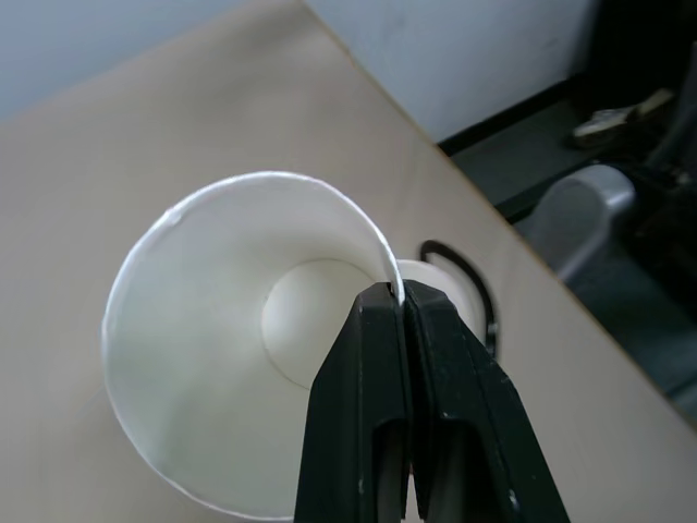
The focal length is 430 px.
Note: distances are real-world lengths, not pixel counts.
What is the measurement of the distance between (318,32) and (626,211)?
0.375 m

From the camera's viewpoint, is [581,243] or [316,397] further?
[581,243]

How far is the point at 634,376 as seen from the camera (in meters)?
0.259

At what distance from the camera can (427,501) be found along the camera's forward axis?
67mm

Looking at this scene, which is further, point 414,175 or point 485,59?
point 485,59

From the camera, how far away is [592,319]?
27.8 centimetres

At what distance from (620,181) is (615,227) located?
0.154 ft

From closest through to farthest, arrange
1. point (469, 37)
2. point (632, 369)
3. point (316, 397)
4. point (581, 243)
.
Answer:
point (316, 397)
point (632, 369)
point (581, 243)
point (469, 37)

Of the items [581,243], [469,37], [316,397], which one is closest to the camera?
[316,397]

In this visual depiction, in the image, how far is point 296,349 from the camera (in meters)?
0.154

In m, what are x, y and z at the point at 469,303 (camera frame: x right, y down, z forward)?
(0.083, 0.028, 0.295)

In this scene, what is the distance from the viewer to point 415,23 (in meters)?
0.802

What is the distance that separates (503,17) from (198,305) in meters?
0.970

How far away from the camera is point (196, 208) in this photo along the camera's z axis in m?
0.106

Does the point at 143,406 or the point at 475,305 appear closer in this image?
the point at 143,406

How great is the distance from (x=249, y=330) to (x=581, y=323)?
0.738 ft

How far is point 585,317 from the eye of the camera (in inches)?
10.98

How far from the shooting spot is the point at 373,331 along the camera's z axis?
7.1 centimetres

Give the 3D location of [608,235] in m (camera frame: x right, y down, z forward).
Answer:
(0.271, -0.028, 0.444)

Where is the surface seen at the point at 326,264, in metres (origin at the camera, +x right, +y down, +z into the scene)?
(-0.008, 0.000, 0.153)

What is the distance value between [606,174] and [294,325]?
1.312 feet

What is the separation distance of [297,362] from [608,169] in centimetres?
41.1

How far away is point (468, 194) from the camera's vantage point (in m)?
0.340
